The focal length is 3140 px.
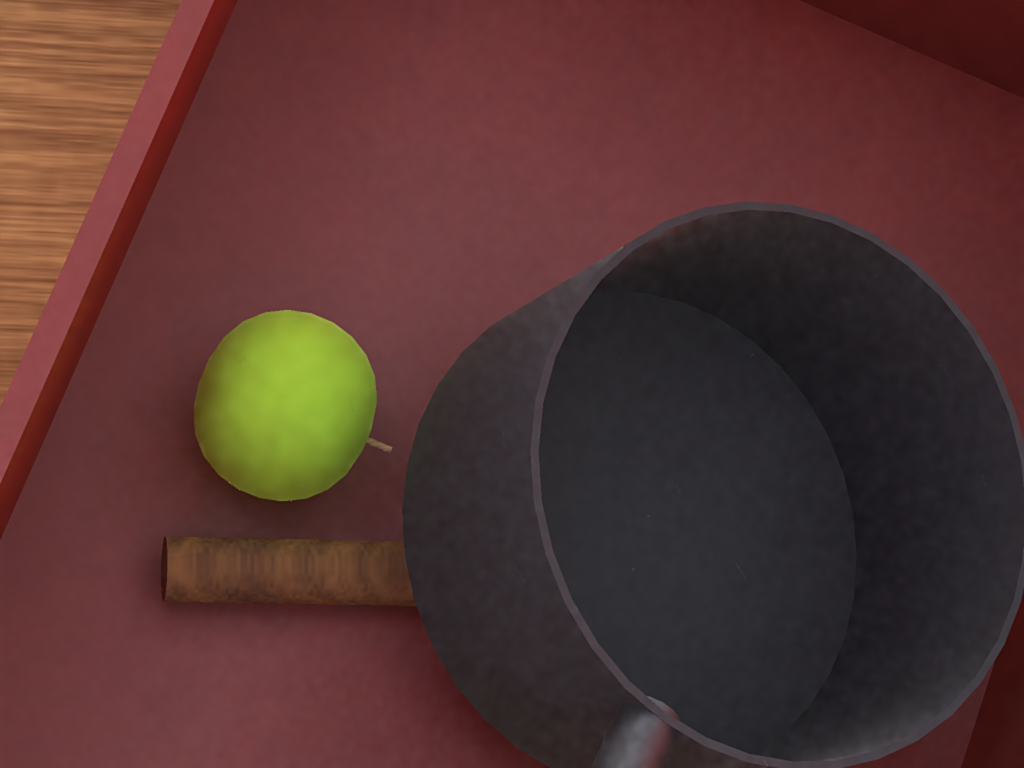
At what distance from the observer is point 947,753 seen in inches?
48.76

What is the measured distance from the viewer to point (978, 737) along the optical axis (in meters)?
1.231

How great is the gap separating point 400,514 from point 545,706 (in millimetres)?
146

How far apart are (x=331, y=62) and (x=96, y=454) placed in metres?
0.190

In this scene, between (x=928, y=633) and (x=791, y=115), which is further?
(x=791, y=115)

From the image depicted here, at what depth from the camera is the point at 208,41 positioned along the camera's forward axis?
1.166 m

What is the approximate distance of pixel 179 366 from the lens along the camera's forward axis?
1217 millimetres

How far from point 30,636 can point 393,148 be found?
0.246 metres

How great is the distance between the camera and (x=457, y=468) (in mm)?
1105

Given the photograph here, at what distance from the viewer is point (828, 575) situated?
121.6 centimetres

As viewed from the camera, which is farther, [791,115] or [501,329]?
[791,115]

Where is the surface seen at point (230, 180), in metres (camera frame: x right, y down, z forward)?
(-0.111, -0.080, 1.242)

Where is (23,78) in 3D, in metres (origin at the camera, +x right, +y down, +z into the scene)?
(-0.193, -0.121, 1.239)

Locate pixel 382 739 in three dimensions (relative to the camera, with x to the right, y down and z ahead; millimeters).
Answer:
(-49, 135, 1194)

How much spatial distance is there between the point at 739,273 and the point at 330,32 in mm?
209

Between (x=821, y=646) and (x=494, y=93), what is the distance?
0.262 m

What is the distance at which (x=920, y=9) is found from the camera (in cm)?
128.6

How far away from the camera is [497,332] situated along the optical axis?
114.1cm

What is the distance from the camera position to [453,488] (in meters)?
1.105
